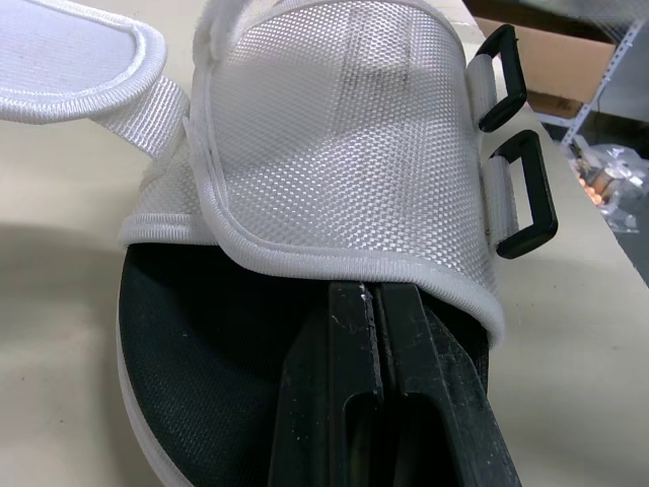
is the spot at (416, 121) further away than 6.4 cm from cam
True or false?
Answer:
true
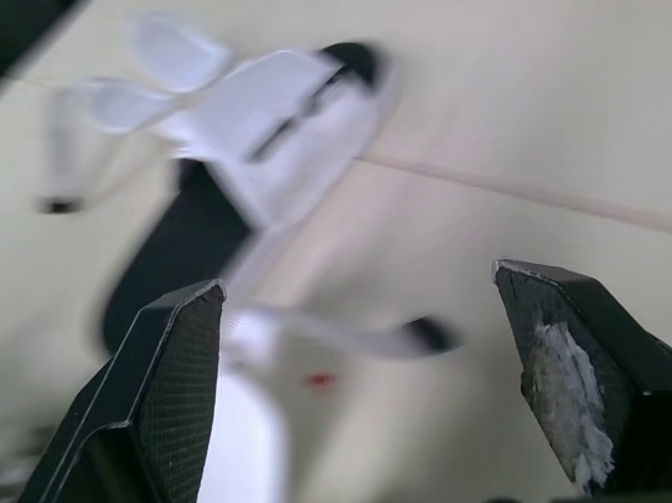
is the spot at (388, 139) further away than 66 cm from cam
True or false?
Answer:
false
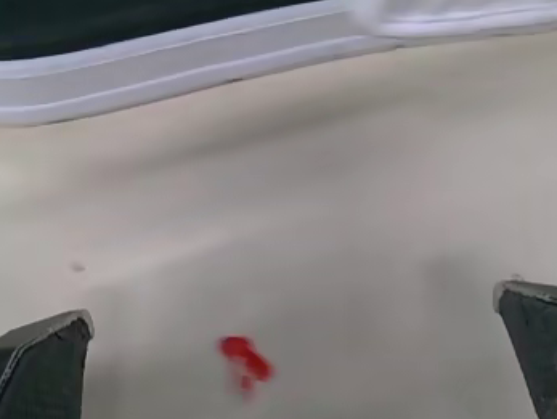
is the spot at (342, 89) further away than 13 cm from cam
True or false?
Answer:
true
